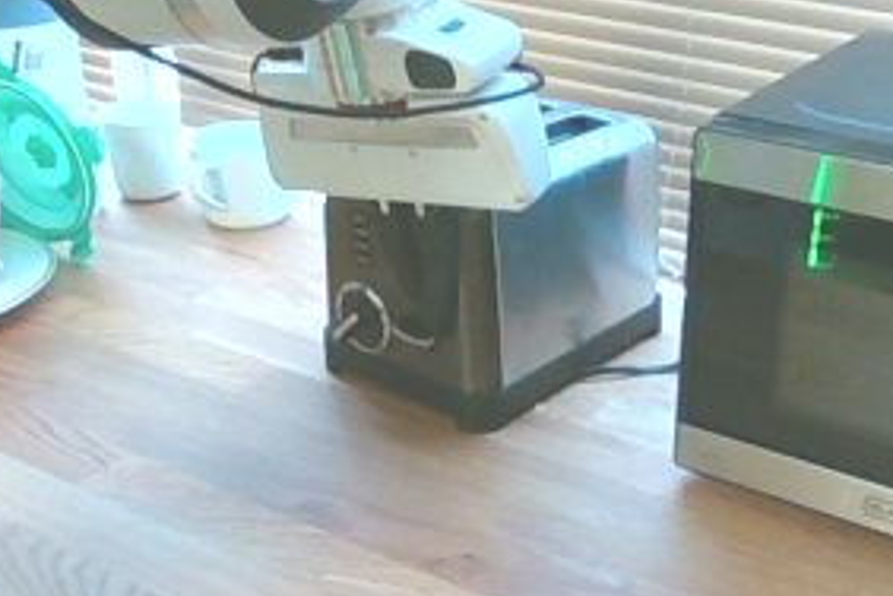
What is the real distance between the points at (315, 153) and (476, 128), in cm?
12.7
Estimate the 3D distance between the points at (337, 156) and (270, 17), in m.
0.180
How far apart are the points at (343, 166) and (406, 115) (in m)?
0.069
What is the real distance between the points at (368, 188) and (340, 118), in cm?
4.7
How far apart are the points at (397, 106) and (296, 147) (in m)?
0.099
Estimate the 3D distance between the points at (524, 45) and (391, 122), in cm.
9.5
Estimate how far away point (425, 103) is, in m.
0.724
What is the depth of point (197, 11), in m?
0.624
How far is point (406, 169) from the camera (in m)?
0.773
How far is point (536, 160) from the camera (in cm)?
73.7
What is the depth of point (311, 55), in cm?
73.0
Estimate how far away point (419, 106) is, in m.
0.727
